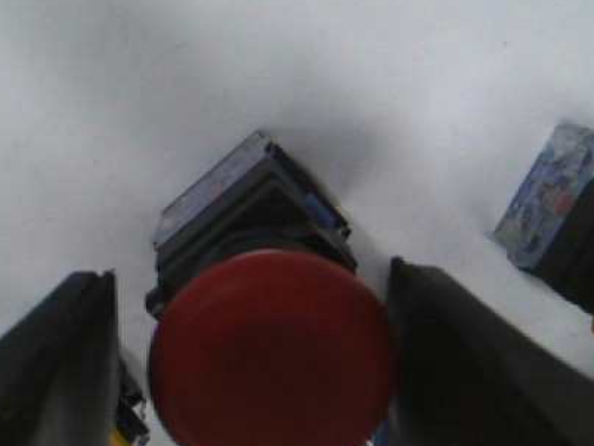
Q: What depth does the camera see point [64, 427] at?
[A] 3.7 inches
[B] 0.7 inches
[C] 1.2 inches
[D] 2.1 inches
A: A
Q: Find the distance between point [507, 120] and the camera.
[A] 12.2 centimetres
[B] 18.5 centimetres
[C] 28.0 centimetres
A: B
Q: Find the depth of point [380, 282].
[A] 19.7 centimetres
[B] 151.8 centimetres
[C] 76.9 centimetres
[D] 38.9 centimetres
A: A
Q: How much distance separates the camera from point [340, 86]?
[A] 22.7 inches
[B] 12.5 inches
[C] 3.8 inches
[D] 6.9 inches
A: D
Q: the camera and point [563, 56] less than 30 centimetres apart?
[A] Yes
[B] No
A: A
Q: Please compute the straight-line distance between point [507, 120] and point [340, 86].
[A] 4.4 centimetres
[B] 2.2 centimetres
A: A
